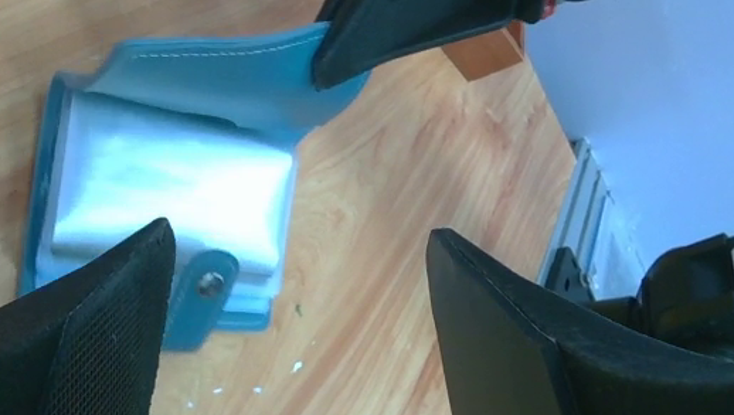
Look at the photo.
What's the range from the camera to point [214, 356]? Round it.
~0.25 m
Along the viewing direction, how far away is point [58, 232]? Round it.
~0.18 m
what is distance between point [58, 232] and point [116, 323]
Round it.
~0.10 m
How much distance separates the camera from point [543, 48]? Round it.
~0.71 m
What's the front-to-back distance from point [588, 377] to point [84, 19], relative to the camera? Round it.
~0.16 m
